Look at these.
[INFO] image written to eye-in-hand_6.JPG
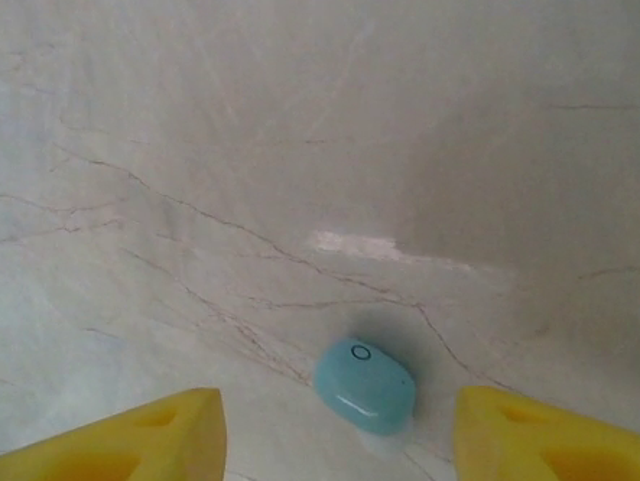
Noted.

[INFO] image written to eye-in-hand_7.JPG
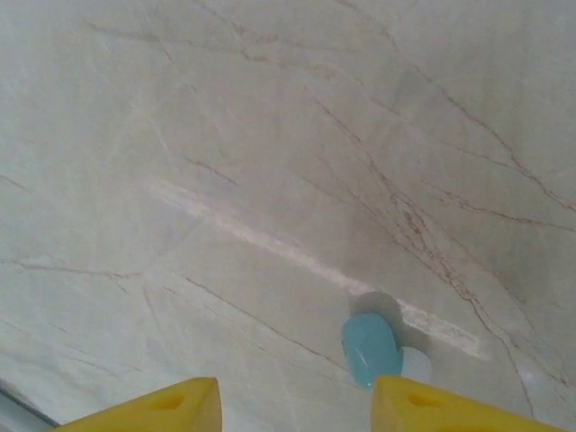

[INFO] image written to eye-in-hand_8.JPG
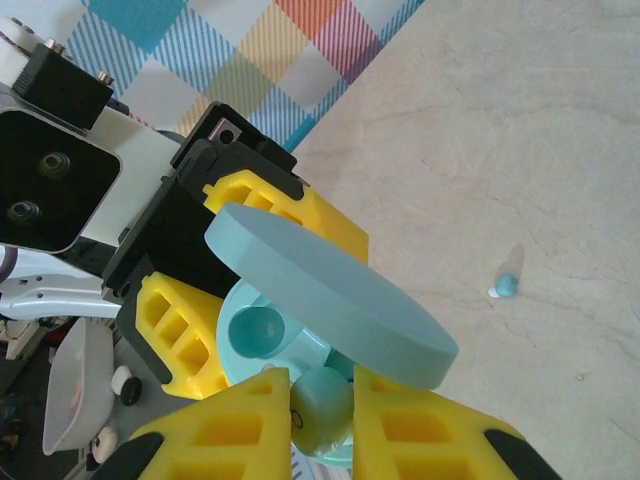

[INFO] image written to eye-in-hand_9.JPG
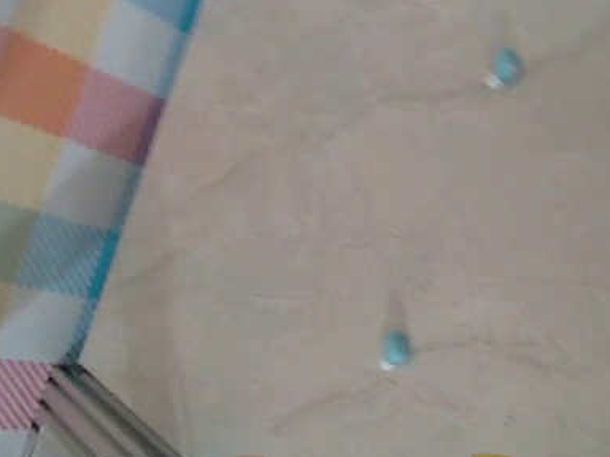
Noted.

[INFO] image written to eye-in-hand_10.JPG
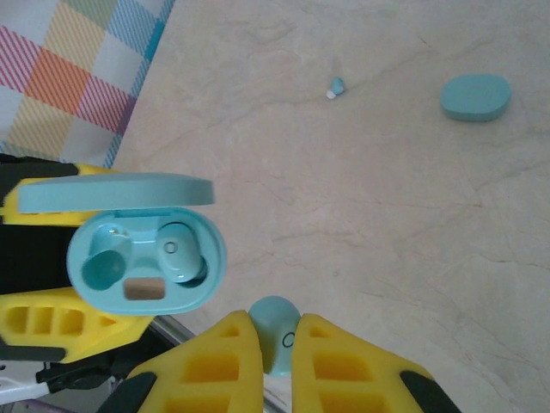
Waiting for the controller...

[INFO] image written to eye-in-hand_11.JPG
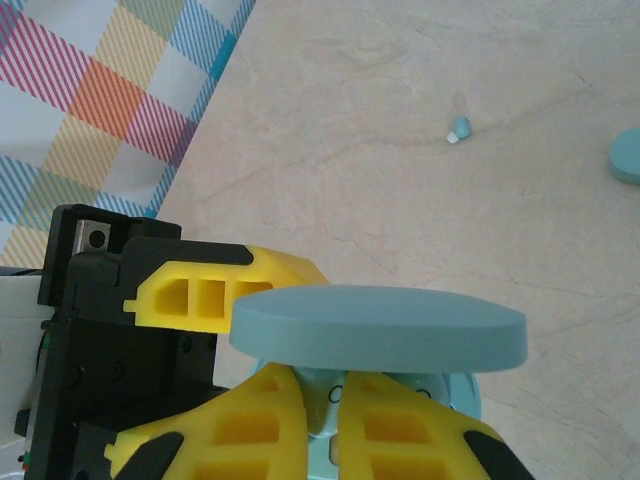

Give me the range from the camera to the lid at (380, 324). Around 6.3 cm.
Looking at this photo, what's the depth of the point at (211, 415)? Its depth is about 6.9 cm.
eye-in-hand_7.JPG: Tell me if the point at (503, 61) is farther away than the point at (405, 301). Nope
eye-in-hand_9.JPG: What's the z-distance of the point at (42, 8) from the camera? Around 68.7 cm.
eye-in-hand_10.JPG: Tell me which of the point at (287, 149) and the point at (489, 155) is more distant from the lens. Probably the point at (287, 149).
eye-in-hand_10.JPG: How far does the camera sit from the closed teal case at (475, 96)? Around 32.0 cm.
